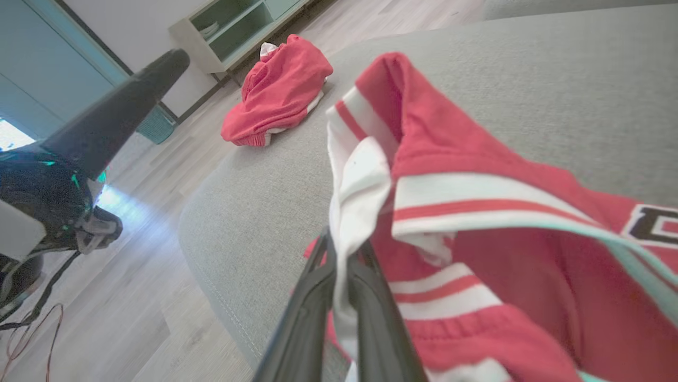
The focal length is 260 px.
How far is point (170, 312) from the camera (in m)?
0.82
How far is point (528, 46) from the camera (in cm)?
24.9
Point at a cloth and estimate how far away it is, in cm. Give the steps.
Location: (283, 81)
Edge pixels: (253, 145), (306, 41)
Span in the image = sqrt((306 - 253)^2 + (145 - 41)^2) = 117 px
True span: about 16.1 cm
Depth = focal length * true span / span in the image = 260 * 16.1 / 117 = 35.8 cm
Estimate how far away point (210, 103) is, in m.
2.04
